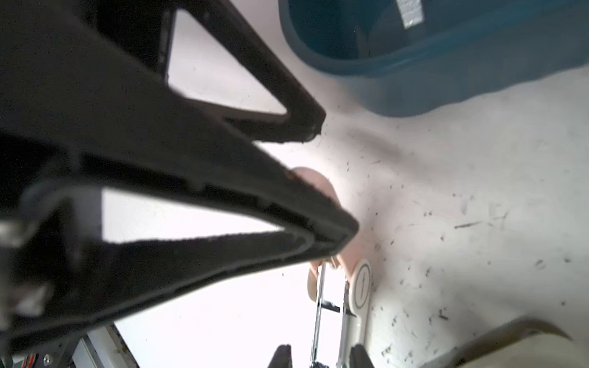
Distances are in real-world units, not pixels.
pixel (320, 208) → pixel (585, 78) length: 13.9 cm
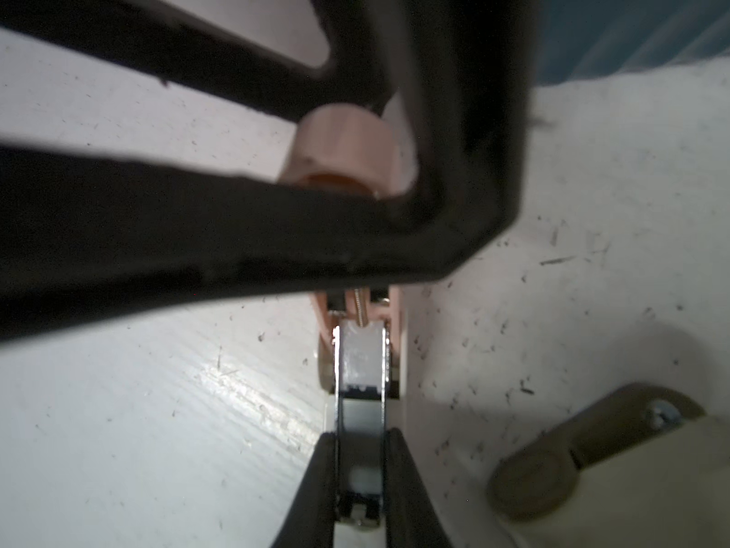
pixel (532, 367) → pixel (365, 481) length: 6.3 cm
